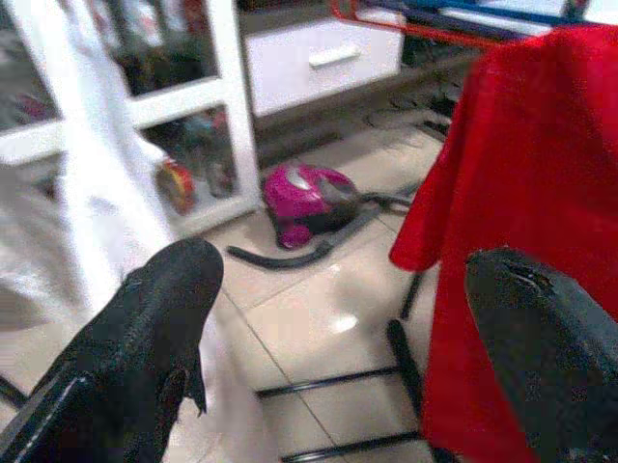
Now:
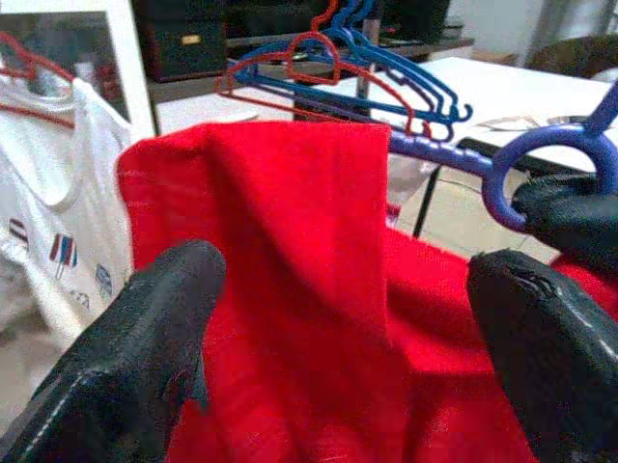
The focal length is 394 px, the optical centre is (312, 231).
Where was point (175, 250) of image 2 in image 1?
on the gripper
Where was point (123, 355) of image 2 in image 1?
on the gripper
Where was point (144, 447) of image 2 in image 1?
on the gripper
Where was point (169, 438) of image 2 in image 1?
on the gripper
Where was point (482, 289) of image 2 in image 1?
on the gripper
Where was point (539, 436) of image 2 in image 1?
on the gripper
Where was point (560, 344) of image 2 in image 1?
on the gripper
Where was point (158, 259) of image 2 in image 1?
on the gripper
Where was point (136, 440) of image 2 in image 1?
on the gripper
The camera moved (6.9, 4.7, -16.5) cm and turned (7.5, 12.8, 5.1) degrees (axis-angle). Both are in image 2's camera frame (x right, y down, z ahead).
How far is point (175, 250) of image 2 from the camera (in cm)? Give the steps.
In image 1: it moves with the camera, so can't triangulate
Estimated depth ~ 8.8 cm
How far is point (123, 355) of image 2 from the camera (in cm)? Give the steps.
In image 1: it moves with the camera, so can't triangulate
Estimated depth ~ 5.9 cm
